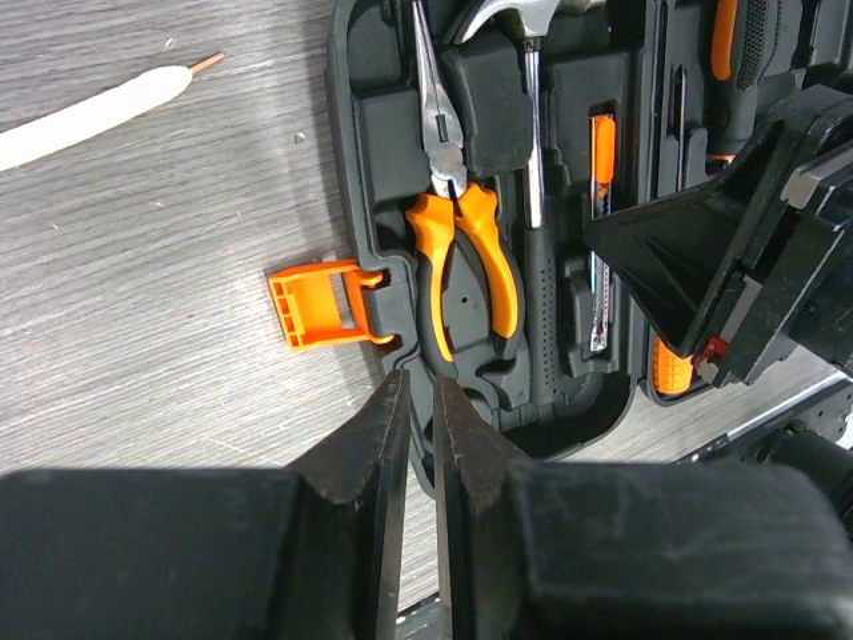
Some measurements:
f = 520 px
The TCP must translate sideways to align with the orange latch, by 5cm left.
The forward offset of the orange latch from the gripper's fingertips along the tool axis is 7cm.
